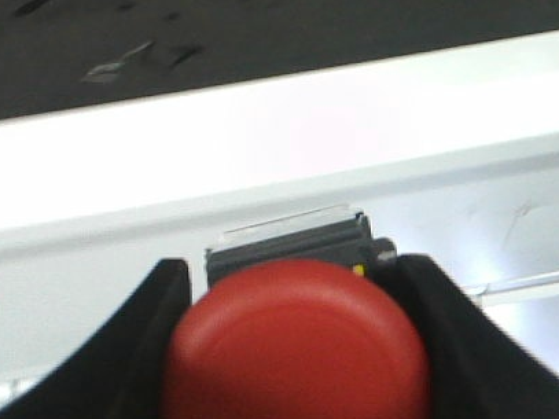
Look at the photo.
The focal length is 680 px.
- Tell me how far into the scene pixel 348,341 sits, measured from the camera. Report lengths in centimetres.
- Estimated at 9.3 cm.
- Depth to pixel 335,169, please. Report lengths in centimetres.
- It's about 32.2 cm away.
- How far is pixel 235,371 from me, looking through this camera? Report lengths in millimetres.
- Pixel 235,371 sits about 93 mm away.
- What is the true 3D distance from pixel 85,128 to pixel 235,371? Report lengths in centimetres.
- Around 26.8 cm, point to point.
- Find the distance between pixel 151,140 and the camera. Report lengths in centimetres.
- Its depth is about 33.4 cm.
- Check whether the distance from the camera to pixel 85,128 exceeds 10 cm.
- yes
